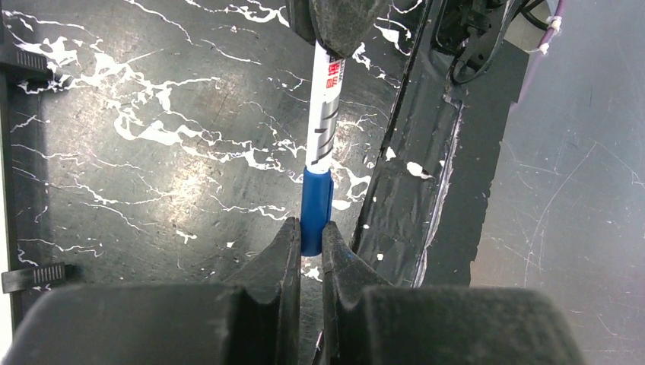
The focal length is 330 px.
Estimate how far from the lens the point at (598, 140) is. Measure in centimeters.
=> 37.7cm
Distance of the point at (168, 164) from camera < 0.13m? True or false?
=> False
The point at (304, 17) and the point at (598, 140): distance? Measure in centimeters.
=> 43.1cm
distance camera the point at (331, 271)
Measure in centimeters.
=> 8.8cm
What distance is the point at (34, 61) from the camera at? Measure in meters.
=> 0.228m
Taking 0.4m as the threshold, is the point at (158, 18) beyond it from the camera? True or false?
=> False
